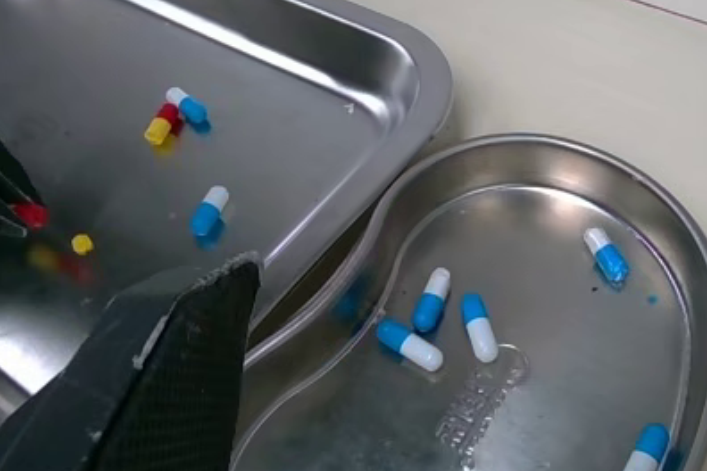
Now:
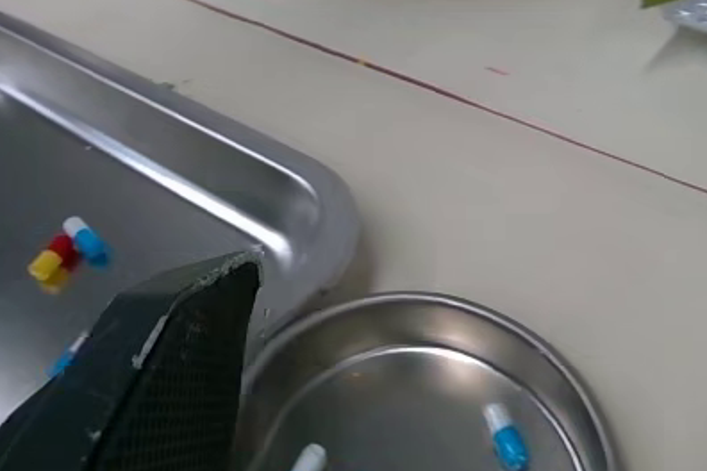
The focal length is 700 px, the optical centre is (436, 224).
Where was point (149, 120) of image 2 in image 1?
out of view
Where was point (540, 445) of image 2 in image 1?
[635, 260]
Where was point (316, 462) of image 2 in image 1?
[445, 282]
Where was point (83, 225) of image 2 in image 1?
[184, 94]
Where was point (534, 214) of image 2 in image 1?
[606, 67]
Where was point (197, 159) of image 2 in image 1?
[281, 29]
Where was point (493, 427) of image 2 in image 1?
[594, 247]
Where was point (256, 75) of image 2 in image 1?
out of view
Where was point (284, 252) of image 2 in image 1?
[379, 110]
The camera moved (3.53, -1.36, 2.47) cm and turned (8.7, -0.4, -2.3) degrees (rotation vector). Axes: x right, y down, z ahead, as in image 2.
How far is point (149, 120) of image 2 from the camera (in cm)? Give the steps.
Same point in image 1: out of view, so can't triangulate
Depth ≈ 29.7 cm
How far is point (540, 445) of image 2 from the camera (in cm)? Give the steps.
Same point in image 1: (635, 260)
Lens distortion: small
With the camera's turn undone = (635, 260) rotated by (-8.7, 0.4, 2.3) degrees = (641, 377)
Disparity in x = 641 - 540 = 101 px
Pixels from centre = 641 - 436 = 205 px
Depth = (focal length × move right - pixels from centre × move ahead) / disparity = (700 × 3.53 - 205 × 2.47) / 101 = (2471 - 506.35) / 101 = 1964.65 / 101 = 19.5 cm
